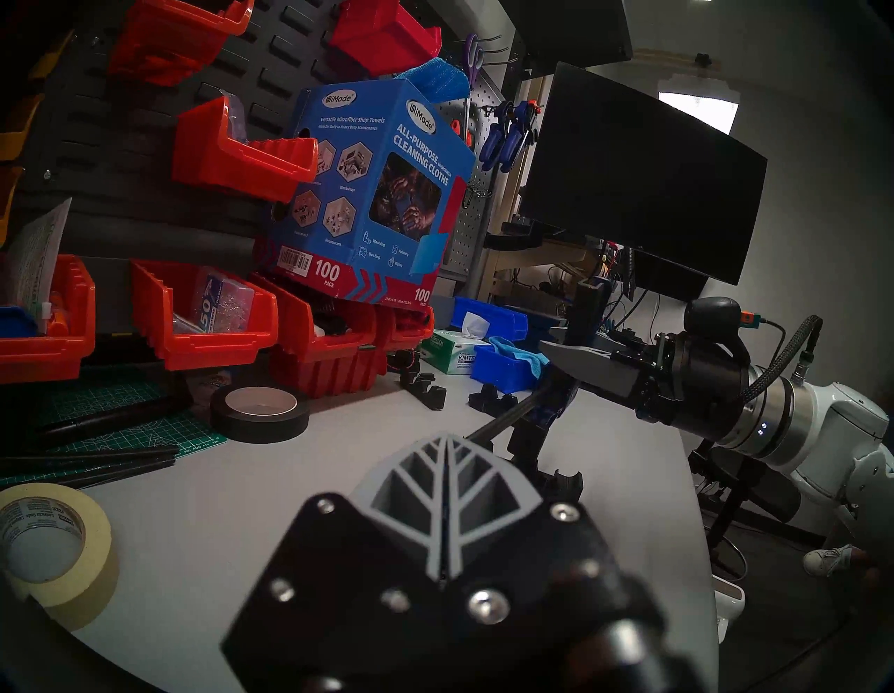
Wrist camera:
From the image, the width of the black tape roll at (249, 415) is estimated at 10 cm.
